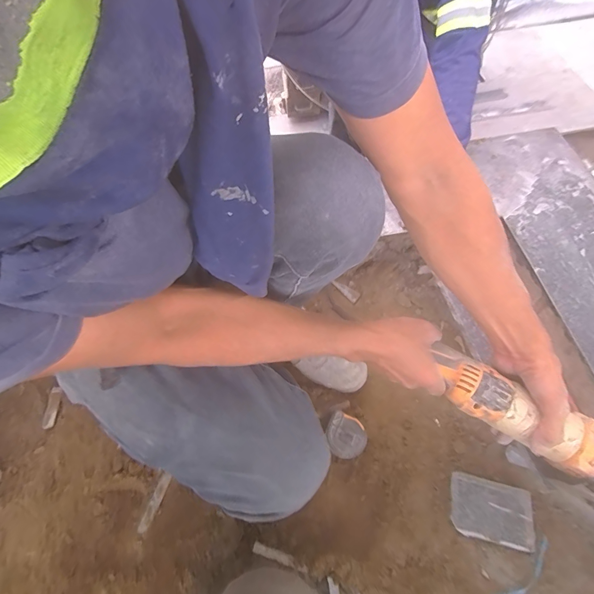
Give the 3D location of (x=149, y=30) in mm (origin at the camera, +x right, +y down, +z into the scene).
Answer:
(-43, -78, 101)

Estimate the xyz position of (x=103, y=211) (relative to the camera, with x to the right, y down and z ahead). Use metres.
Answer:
(-0.074, -0.033, 0.133)

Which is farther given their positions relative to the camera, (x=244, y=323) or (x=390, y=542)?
(x=390, y=542)

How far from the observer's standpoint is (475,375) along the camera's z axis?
43.9 cm

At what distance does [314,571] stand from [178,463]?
311 mm

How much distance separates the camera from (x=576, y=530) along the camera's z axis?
55.8 cm

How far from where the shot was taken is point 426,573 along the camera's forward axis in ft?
1.701

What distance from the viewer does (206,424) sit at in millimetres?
355

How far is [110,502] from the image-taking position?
1.997 ft

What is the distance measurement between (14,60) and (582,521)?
0.839 m

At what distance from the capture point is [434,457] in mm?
607

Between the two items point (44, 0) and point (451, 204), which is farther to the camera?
point (451, 204)

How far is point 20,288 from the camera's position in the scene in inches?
5.30

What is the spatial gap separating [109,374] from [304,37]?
33.8cm

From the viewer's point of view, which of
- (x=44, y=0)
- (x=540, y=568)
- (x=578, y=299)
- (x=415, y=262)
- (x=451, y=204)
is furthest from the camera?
(x=415, y=262)

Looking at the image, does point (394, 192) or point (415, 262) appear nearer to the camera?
point (394, 192)

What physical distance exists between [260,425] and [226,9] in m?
0.348

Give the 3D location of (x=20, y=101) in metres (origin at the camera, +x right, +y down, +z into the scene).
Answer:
(-0.082, -0.058, 0.103)

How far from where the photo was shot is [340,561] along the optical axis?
504 mm

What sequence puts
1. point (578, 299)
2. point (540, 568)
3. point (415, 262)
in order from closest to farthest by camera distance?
point (540, 568) < point (578, 299) < point (415, 262)

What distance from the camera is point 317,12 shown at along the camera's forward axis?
0.203m

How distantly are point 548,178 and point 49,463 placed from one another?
1.169m
